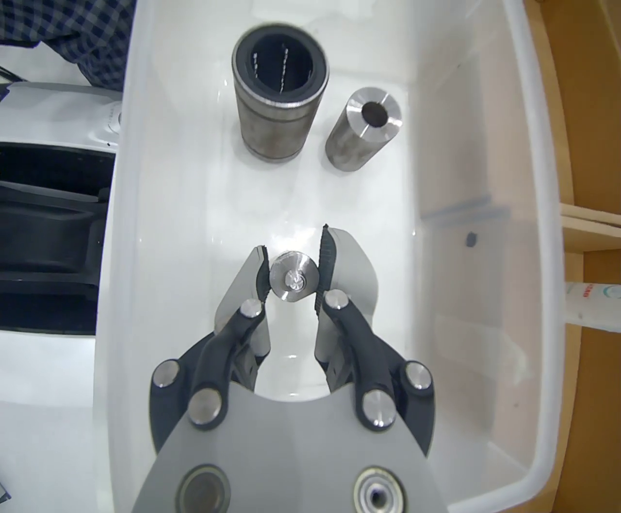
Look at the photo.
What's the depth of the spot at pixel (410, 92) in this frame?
7.9 inches
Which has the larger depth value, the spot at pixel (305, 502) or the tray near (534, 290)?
the tray near (534, 290)
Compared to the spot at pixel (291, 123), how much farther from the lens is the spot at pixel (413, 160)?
2.7 inches
